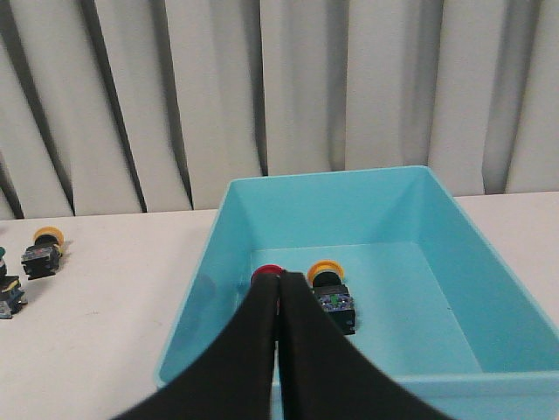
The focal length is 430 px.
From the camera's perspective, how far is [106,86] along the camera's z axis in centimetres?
64.0

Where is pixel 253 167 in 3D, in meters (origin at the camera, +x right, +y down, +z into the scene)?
(-0.036, -0.050, 0.668)

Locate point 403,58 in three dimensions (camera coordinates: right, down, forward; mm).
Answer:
(166, -185, 568)

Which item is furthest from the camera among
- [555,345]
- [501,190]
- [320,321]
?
[501,190]

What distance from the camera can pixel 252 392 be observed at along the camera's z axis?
6.2 cm

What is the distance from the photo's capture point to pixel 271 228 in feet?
1.802

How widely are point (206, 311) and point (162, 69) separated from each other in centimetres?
39.3

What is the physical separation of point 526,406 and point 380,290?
8.84 inches

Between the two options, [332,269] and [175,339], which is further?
[332,269]

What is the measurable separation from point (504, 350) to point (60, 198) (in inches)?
26.30

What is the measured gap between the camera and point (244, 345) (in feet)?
0.254

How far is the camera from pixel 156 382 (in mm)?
256

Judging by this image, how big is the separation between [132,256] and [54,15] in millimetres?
333

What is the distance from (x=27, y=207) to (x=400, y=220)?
1.973 feet

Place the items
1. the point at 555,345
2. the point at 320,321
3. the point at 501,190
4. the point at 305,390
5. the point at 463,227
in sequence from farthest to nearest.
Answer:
the point at 501,190 > the point at 463,227 > the point at 555,345 > the point at 320,321 > the point at 305,390

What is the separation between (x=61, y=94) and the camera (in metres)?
0.615

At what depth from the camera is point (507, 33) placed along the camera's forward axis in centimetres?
55.2

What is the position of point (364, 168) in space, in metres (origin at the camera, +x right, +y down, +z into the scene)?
(0.134, -0.048, 0.655)

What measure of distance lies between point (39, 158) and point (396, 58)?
552 mm

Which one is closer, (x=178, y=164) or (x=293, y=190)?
(x=293, y=190)

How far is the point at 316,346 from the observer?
0.077m

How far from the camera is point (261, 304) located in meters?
0.093

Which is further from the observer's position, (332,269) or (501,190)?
(501,190)
